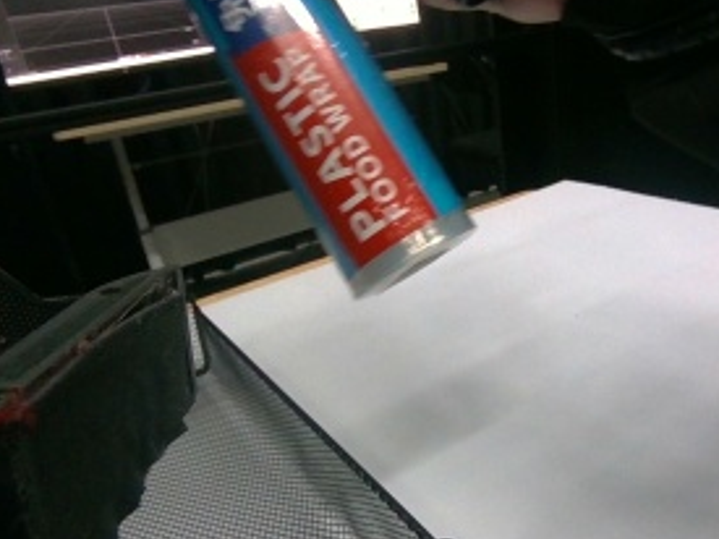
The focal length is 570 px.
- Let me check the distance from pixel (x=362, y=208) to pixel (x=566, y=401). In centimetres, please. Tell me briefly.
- Just about 21.3 centimeters.
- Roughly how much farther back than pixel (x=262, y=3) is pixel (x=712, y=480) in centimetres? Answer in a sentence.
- It's 4.2 centimeters farther away.
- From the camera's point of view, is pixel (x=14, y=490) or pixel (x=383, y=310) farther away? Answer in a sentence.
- Pixel (x=383, y=310) is more distant.
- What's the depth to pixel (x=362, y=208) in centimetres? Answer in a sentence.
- Its depth is about 21.6 centimeters.
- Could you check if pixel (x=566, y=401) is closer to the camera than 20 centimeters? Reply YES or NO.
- NO.
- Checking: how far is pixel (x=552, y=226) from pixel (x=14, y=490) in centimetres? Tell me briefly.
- ~63.3 centimeters
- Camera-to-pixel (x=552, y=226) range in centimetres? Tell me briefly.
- About 63.4 centimeters.
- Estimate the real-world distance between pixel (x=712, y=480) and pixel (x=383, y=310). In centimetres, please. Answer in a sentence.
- I'd say 29.6 centimeters.
